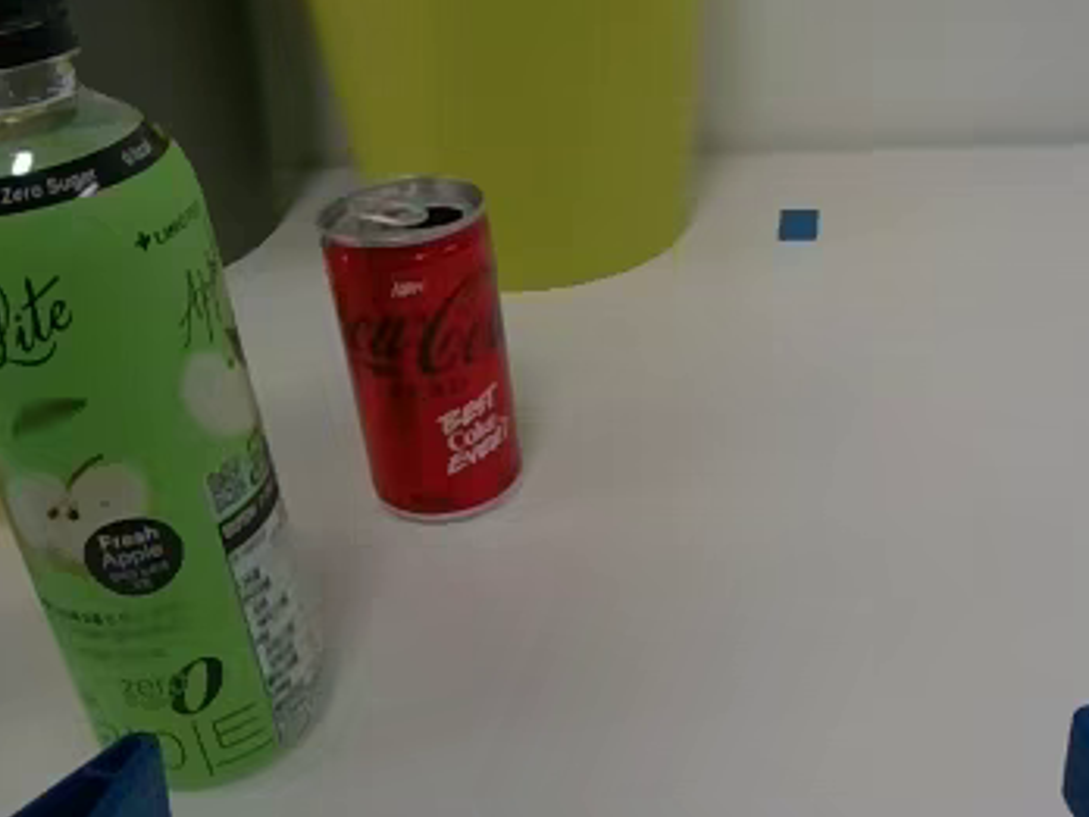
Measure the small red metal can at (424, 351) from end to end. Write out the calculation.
Real size ≈ 10.9 cm
Edge pixels: (396, 183), (451, 513)
Size in the image = √((451 − 396)² + (513 − 183)²) = 335 px
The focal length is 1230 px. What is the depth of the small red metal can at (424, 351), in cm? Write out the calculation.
Depth = focal length × real size / size in the image = 1230 × 10.9 / 335 = 40.0 cm
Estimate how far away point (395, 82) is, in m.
0.517
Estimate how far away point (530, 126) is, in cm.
51.8
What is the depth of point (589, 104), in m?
0.520
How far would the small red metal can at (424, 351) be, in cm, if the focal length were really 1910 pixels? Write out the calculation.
Depth = focal length × real size / size in the image = 1910 × 10.9 / 335 = 62.1 cm
